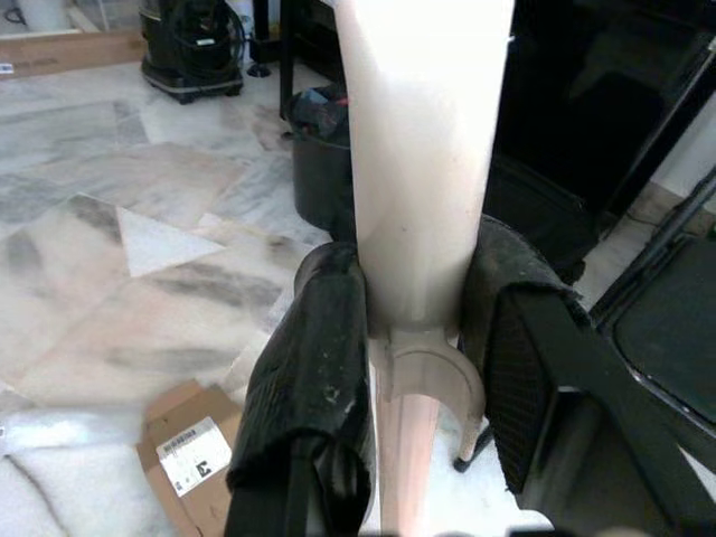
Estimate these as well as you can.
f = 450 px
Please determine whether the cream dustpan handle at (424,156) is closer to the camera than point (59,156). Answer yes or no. yes
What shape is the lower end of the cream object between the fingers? It has a curved, hook-like end.
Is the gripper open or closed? Closed around a cream object
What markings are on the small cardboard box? A white label with black print
